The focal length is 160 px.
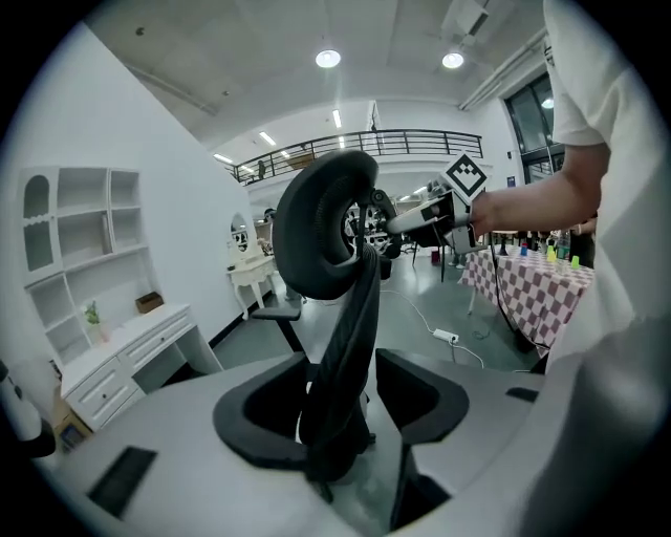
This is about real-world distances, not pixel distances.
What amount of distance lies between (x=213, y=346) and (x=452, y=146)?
6.85m

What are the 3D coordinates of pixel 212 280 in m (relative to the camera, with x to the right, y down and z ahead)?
(-1.585, 0.135, 1.701)

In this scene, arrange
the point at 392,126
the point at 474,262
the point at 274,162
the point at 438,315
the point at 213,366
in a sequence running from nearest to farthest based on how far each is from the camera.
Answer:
the point at 213,366
the point at 474,262
the point at 438,315
the point at 392,126
the point at 274,162

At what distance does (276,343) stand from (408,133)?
5.74 meters

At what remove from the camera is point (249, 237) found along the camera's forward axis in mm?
2543

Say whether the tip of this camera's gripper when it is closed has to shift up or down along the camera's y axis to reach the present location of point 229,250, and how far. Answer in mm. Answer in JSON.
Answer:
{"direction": "up", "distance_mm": 346}

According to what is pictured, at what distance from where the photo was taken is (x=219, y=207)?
185.4 centimetres

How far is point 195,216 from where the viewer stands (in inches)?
56.77

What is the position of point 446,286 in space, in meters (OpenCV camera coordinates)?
(1.722, 0.268, 2.214)

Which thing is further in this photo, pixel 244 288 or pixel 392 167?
pixel 392 167

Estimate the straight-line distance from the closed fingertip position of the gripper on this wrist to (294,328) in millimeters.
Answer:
1935

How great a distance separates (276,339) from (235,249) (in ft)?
4.89

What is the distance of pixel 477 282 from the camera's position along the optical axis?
131.9 centimetres

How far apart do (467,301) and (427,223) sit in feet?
7.21

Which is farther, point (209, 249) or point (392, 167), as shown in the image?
point (392, 167)

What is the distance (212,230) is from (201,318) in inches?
44.18

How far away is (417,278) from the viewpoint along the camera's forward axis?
2.74 meters

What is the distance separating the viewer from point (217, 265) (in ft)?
5.94

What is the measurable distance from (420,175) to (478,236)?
5.13 metres

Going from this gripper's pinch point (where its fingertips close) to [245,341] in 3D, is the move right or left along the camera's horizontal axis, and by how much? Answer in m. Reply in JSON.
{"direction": "left", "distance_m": 1.114}

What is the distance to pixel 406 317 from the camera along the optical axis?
1.72 meters

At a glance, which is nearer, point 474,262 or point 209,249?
point 474,262

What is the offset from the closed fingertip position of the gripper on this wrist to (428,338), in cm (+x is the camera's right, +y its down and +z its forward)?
(85.9, 59.9, 121.1)

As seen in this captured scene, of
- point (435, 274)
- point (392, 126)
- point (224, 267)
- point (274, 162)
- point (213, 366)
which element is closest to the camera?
point (213, 366)

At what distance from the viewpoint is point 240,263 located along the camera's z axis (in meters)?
2.15

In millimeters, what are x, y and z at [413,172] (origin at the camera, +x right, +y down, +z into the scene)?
(2109, -2702, 3726)

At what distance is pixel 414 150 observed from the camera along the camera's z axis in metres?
3.60
